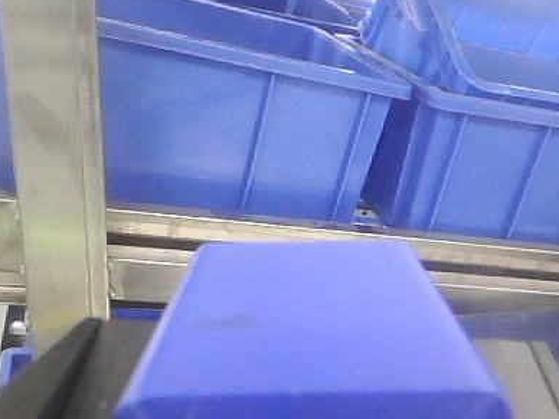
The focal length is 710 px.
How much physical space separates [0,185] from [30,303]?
0.116 m

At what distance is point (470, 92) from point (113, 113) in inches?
13.60

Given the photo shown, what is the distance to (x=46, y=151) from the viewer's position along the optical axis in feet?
1.760

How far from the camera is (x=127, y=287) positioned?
2.010 ft

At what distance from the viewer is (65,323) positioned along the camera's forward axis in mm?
591

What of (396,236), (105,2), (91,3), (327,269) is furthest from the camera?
(105,2)

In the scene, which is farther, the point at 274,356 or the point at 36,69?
the point at 36,69

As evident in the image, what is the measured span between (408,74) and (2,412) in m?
0.709

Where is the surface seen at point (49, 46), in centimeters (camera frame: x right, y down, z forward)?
(-16.1, -11.4, 50.7)

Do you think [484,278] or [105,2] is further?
[105,2]

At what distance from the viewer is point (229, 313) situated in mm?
97

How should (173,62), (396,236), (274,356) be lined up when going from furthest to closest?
(396,236)
(173,62)
(274,356)

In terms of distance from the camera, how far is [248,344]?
8.6cm

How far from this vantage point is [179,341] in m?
0.086

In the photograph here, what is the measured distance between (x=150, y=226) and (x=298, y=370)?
0.574 meters

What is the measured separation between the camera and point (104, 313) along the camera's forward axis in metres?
0.598

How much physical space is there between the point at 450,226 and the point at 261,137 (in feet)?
0.756

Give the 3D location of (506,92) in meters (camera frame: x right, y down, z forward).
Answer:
(0.225, -0.116, 0.708)

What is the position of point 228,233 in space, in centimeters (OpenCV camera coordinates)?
(-4.8, 2.3, 66.3)

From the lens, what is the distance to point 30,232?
1.825 ft

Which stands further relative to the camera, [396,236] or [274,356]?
[396,236]

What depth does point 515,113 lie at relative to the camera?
0.714 meters

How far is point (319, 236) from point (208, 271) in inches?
22.79
